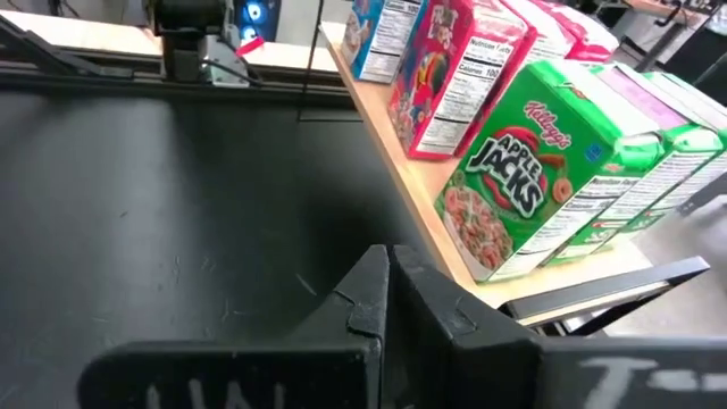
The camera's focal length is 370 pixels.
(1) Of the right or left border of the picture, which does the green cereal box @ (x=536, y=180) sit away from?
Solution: Left.
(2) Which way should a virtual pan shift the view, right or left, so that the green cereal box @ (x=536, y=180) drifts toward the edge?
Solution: Left.
